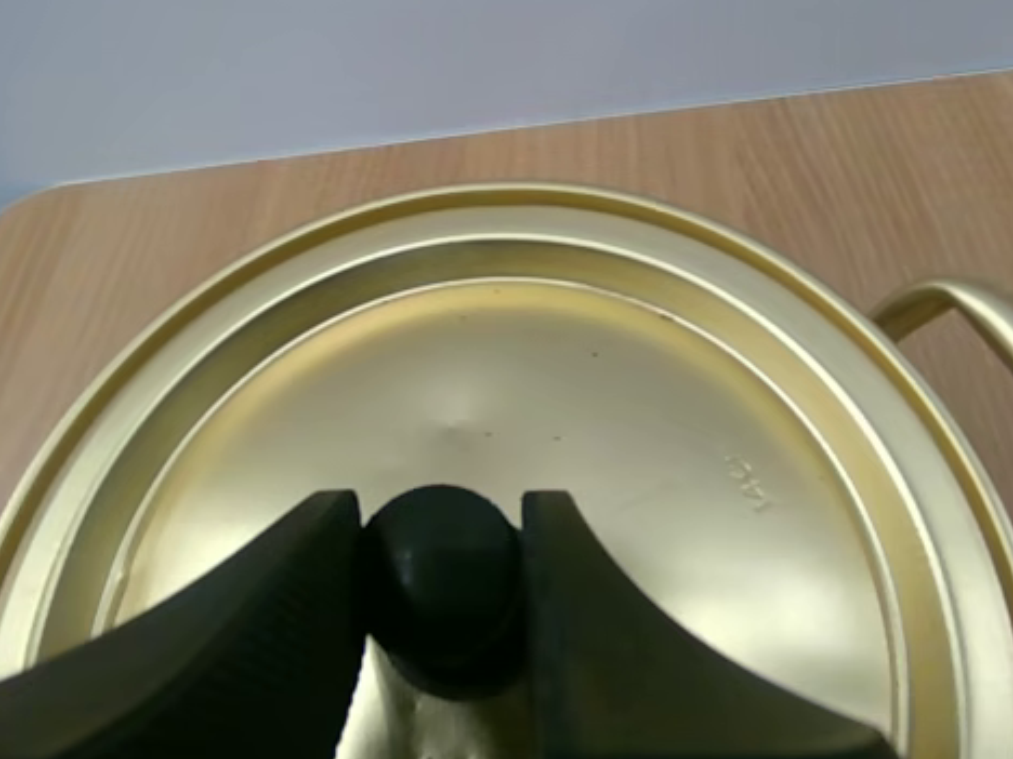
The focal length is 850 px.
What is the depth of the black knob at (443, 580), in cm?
11.3
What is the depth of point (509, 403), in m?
0.16
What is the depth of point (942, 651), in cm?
12.5
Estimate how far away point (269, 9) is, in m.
0.28
